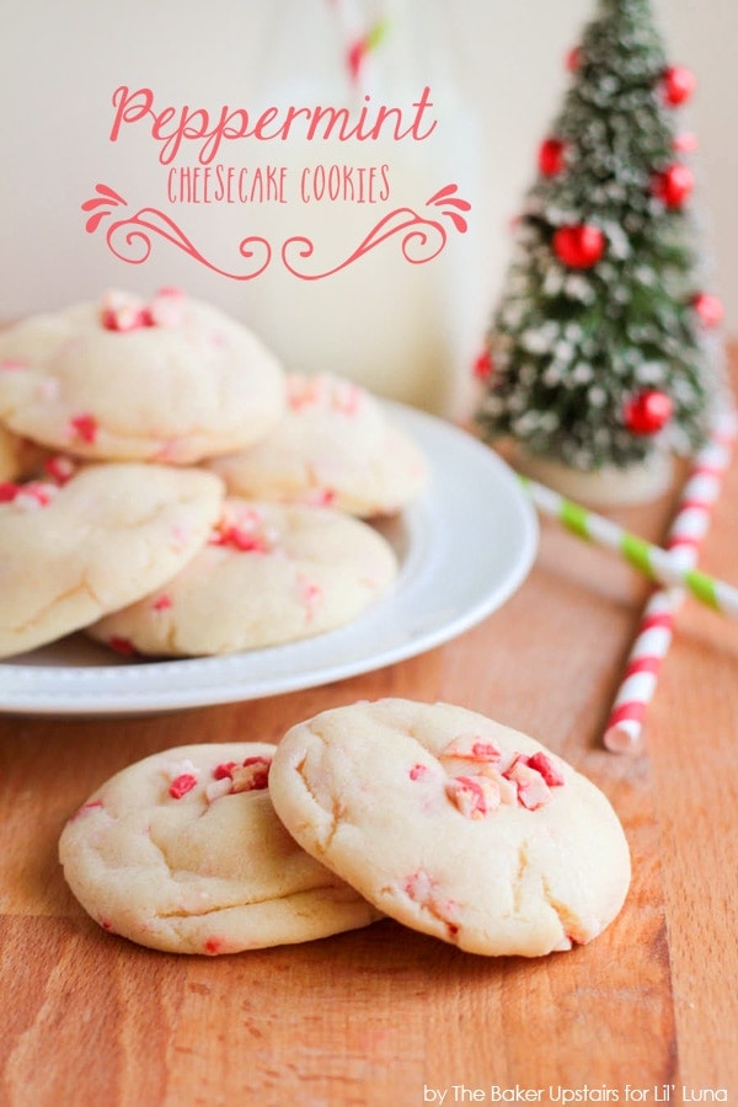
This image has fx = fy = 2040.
What's the overall length of the cookie seen at x=454, y=824? Tell me briefly.

About 7.3cm.

Compute the real length of the stack of cookie seen at x=354, y=837. Tell me briefly.

Probably 11.0cm.

Could you tell me how far apart the cookie seen at x=454, y=824 and the stack of cookie seen at x=354, y=837 really are? Tell me briefly.

About 1.9cm.

